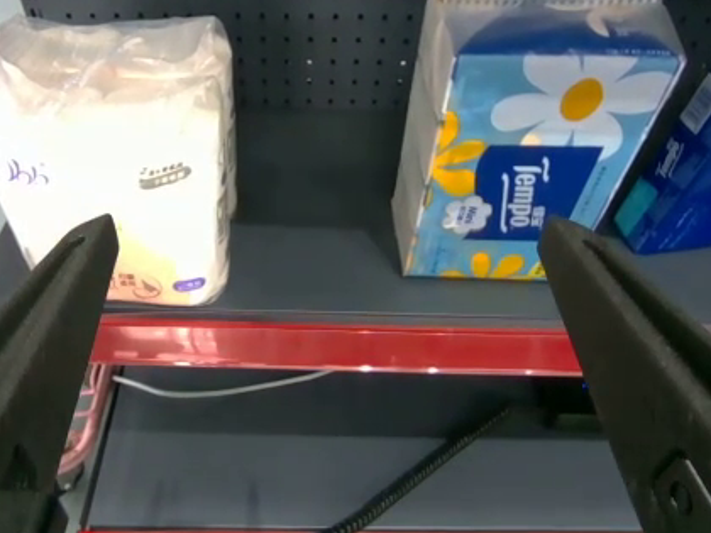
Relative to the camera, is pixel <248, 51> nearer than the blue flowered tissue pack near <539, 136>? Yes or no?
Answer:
No.
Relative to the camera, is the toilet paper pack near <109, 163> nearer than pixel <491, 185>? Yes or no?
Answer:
Yes.
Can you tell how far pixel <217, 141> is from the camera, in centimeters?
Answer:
35.1 cm.
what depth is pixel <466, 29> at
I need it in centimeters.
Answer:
34.2 cm.
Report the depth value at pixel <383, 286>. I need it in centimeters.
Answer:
47.0 cm.
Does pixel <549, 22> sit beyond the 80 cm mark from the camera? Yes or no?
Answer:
No.
